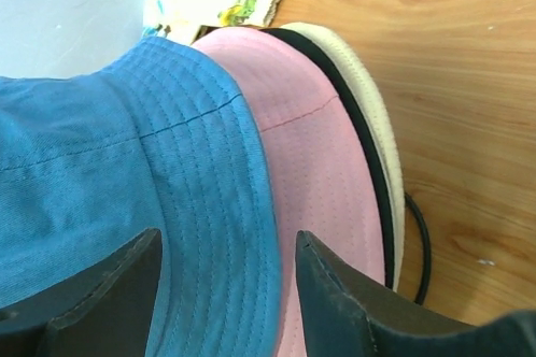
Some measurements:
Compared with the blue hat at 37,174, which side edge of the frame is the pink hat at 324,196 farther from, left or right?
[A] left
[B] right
A
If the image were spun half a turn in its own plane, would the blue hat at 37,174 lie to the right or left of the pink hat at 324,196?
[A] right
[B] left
A
